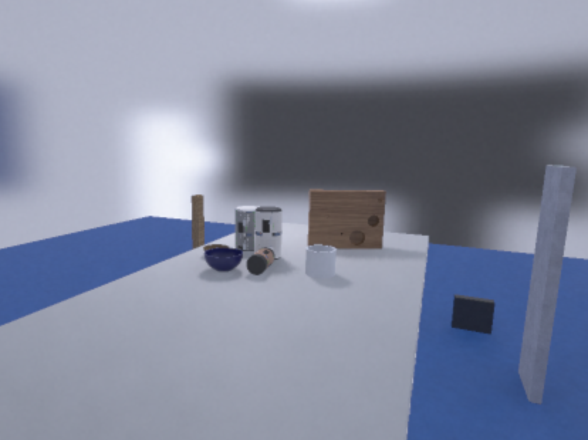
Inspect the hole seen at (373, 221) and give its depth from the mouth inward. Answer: 19 millimeters
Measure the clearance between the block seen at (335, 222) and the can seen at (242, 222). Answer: 124 millimeters
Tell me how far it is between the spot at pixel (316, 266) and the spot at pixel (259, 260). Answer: 118 millimeters
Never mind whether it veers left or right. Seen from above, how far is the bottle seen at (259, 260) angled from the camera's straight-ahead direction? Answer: 12 deg
